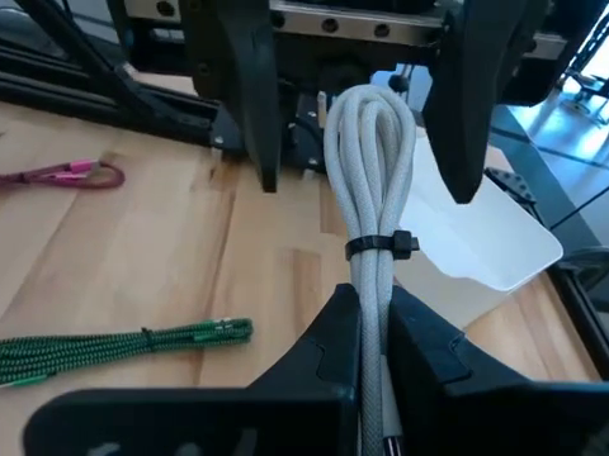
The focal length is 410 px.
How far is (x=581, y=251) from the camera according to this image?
18.42 inches

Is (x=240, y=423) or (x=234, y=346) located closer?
(x=240, y=423)

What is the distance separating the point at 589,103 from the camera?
3721mm

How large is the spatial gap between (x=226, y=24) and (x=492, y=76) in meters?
0.085

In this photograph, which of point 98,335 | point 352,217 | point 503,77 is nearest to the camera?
point 352,217

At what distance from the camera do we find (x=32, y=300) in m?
0.309

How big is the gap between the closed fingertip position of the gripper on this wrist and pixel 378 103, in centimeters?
5.8

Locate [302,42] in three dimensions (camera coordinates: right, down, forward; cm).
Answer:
(-0.1, -7.5, 16.7)

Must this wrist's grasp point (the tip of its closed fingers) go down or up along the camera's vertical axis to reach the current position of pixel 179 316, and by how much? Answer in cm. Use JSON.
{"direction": "down", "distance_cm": 5.0}

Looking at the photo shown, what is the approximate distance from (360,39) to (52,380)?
0.279 metres

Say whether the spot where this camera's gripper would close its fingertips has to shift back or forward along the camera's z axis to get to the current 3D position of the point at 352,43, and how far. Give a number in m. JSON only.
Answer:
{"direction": "forward", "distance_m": 0.059}

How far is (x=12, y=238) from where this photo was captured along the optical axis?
1.113 feet

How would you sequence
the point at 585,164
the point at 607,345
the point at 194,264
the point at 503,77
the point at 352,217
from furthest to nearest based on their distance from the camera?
the point at 585,164 > the point at 607,345 > the point at 194,264 > the point at 503,77 > the point at 352,217

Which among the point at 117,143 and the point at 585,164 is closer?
the point at 117,143

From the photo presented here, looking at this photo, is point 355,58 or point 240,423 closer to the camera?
point 240,423

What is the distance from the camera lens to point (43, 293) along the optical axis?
0.314 metres

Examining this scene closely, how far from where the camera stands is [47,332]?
29.5cm

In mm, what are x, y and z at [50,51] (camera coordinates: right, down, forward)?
(-297, -207, 498)

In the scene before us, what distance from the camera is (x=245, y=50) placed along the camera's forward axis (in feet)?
0.408

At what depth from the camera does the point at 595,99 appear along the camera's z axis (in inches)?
148.50

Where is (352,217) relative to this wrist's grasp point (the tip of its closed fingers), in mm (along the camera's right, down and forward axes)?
(-5, -22, 2)

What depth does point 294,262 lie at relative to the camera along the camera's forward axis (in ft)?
1.296

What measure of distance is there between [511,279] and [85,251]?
424 mm

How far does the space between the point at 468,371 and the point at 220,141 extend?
1.407 feet

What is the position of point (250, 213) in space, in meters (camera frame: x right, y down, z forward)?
(-0.055, -0.015, 0.426)

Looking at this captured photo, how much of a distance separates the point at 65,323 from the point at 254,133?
10.34 inches

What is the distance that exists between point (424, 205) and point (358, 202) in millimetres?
424
